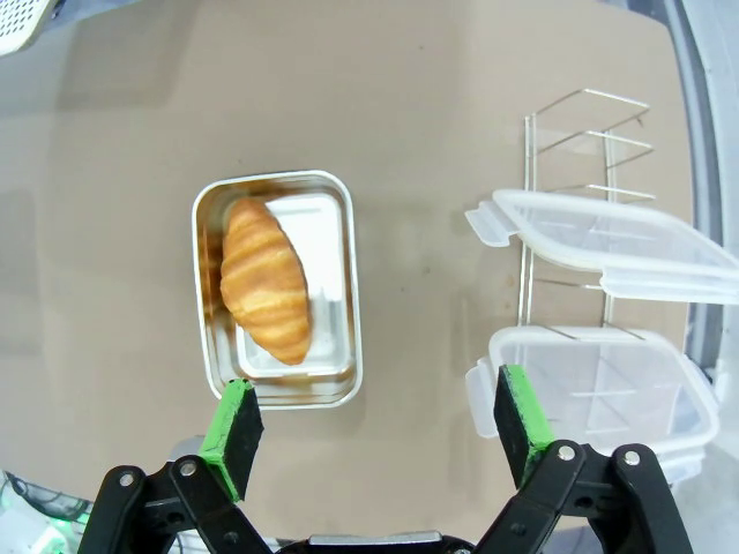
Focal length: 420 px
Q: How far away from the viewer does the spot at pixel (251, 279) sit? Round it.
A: 13in.
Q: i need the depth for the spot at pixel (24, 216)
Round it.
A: 14in.
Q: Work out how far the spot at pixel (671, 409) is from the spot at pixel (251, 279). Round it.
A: 14in.
